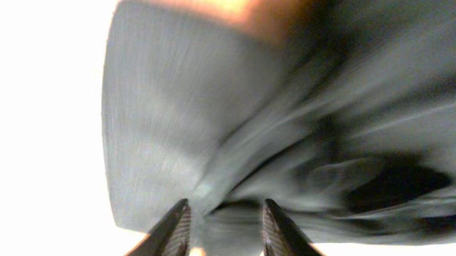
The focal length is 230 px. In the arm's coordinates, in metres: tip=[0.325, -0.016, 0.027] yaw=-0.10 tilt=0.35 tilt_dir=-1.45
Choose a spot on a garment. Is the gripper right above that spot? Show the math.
Garment: pixel (225, 116)
Spot straight below the gripper: (221, 141)
Error right in the picture ≈ 0.002 m
Error up in the picture ≈ 0.017 m
Picture right, in the arm's axes = (cos(yaw), sin(yaw)) = (cos(-0.10), sin(-0.10)) = (0.995, -0.100)
Picture up, in the arm's axes = (-sin(yaw), cos(yaw)) = (0.100, 0.995)
Move = error right × picture right + error up × picture up = 0.002 × (0.995, -0.100) + 0.017 × (0.100, 0.995) = (0.004, 0.017) m
New position = tip + move = (0.325, -0.016) + (0.004, 0.017) = (0.329, 0.001) m
Distance to move = √(0.004² + 0.017²) = 0.017 m
Lined up (within 0.02 m)? 0.017 < 0.02, so yes
